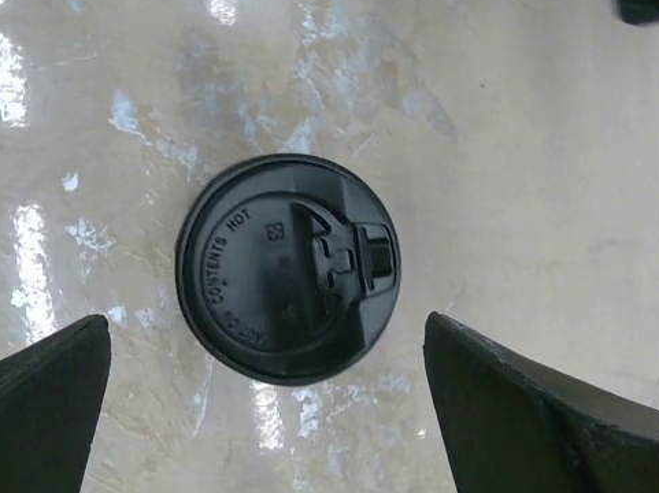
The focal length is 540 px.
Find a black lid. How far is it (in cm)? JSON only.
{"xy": [289, 254], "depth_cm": 19.9}
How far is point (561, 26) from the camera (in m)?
0.34
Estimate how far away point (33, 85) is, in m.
0.29
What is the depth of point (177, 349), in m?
0.31
